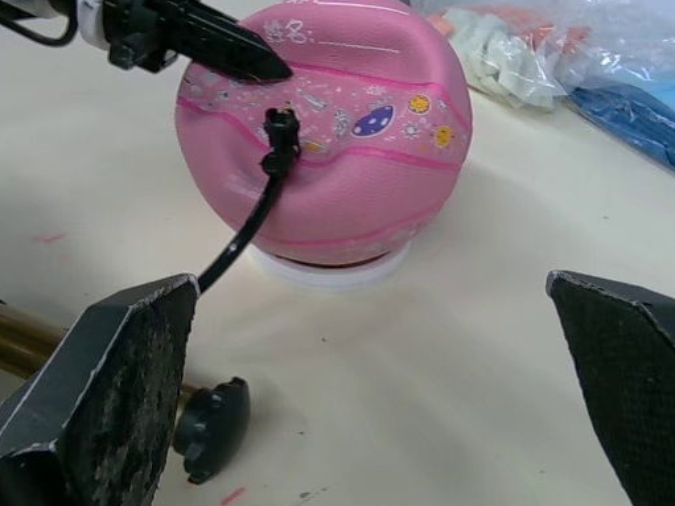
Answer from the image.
**Question:** Which object has the greater depth, the surface at (670, 386) or the surface at (308, 151)?
**Answer:** the surface at (308, 151)

**Question:** Say the depth of the surface at (126, 334).
**Answer:** 6.8 cm

**Question:** Find out if the surface at (419, 363) is farther than 20 cm from the camera
**Answer:** yes

**Question:** How far back from the lens is the surface at (387, 385)?
**Answer:** 26.6 cm

**Question:** Find the depth of the surface at (476, 416).
**Answer:** 25.4 cm

